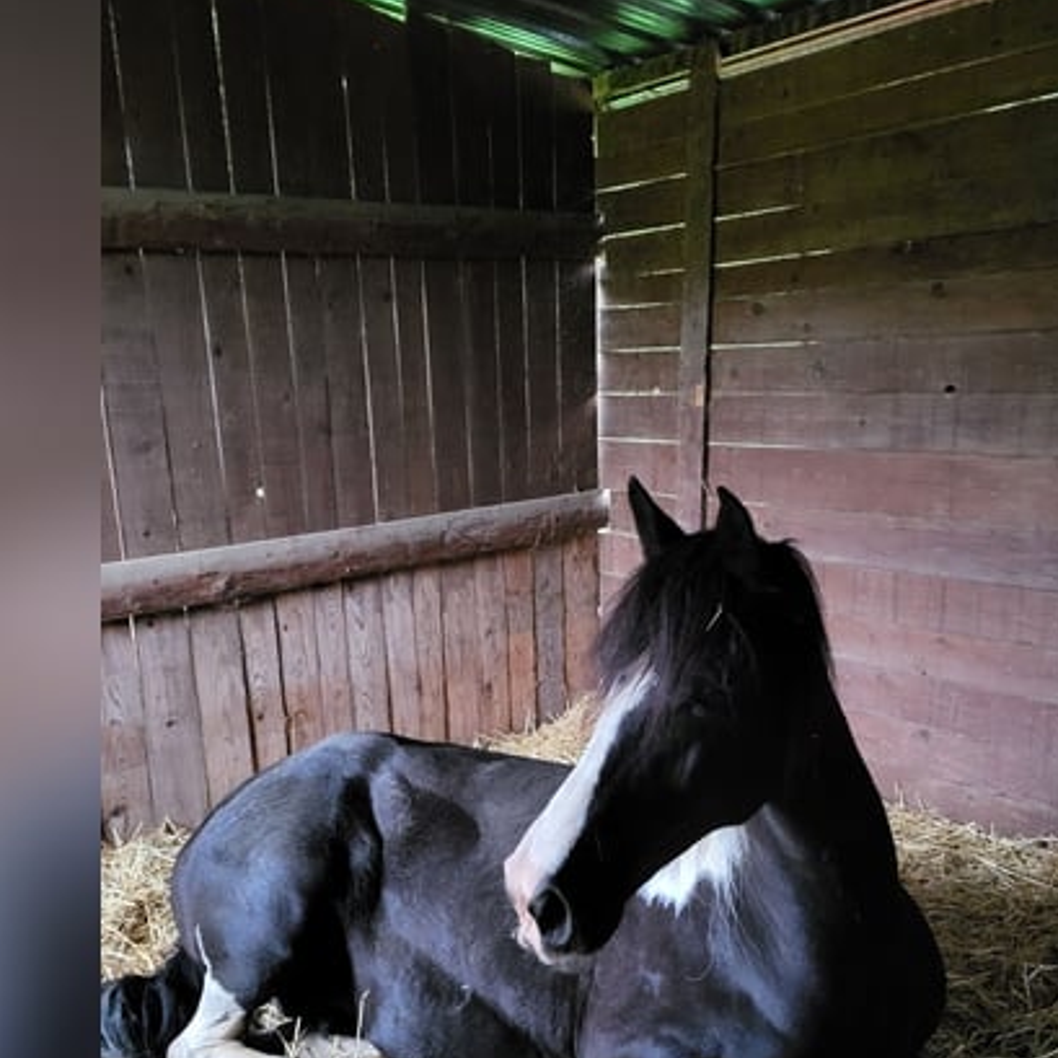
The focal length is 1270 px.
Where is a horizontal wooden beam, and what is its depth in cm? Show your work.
Pixel: (340, 554)
Opposite edges: (102, 591), (604, 508)
Size in the image = √((604 − 102)² + (591 − 508)²) = 509 px
Actual size ≈ 124.7 cm
Distance from the camera = focal length × actual size / size in the image = 1270 × 124.7 / 509 = 311.1 cm
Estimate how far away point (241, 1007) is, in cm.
201.3
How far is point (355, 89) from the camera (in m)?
3.02
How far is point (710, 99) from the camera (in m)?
3.20
